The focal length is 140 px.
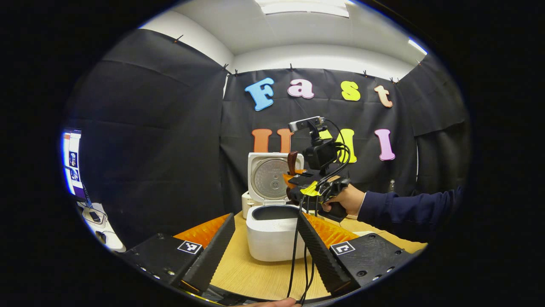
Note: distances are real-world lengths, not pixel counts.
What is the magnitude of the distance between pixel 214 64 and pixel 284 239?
4.393ft

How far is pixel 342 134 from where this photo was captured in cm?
90.1

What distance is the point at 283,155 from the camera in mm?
521

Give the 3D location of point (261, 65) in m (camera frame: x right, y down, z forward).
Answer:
(-0.137, -1.286, 1.366)

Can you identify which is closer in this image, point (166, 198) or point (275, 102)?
point (166, 198)

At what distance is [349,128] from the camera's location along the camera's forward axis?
0.89 m

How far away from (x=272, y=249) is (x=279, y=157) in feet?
1.21

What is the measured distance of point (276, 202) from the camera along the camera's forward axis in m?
0.57

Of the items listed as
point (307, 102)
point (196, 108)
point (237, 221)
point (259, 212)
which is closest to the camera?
point (259, 212)

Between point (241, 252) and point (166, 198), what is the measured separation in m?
0.55

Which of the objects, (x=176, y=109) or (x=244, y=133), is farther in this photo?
(x=244, y=133)

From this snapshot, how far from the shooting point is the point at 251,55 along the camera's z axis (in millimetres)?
1447

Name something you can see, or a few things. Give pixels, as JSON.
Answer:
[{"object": "dark sleeve", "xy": [404, 207]}, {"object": "pale wooden table", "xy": [255, 273]}]

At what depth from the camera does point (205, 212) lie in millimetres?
798

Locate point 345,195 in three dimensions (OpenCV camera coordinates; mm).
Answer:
(155, 94, 245)

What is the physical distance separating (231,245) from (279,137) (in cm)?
82.7

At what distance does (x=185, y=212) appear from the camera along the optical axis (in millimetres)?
657

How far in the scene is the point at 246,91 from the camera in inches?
40.65
